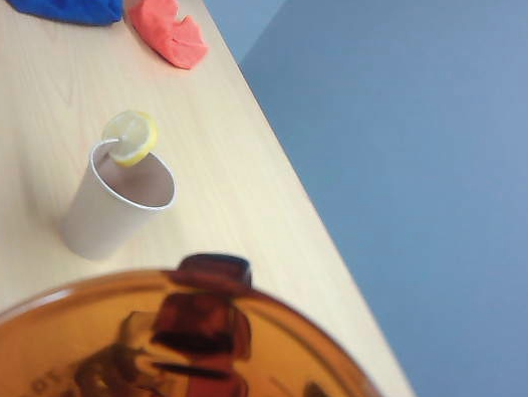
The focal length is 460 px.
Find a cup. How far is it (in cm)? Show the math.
Position in the image: (118, 198)
Endpoints: (78, 189), (149, 218)
Span in the image = √((149 - 78)² + (218 - 189)²) = 77 px
Physical span ≈ 6.1 cm
Depth = focal length × physical span / span in the image = 460 × 6.1 / 77 = 36.4 cm
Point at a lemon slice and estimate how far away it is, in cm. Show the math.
Position in the image: (132, 129)
Endpoints: (111, 146), (155, 124)
Span in the image = √((155 - 111)² + (146 - 124)²) = 49 px
Physical span ≈ 4.1 cm
Depth = focal length × physical span / span in the image = 460 × 4.1 / 49 = 38.5 cm
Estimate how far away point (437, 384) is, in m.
1.636
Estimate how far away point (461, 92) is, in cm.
165.4
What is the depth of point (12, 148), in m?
0.432
